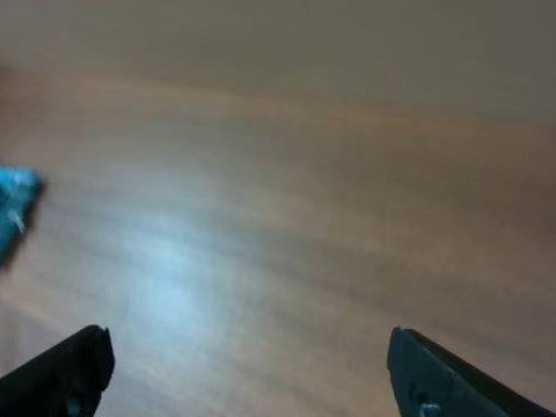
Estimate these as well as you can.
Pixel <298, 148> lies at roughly 468 mm from the camera.
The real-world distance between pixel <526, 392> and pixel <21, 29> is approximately 792 mm.
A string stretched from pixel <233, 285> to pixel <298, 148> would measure 184 mm.
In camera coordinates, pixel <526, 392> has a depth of 315 mm.
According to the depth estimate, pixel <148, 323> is 408 mm from the camera.
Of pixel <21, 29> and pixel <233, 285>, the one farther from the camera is pixel <21, 29>.
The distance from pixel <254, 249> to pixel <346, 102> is 218 mm.
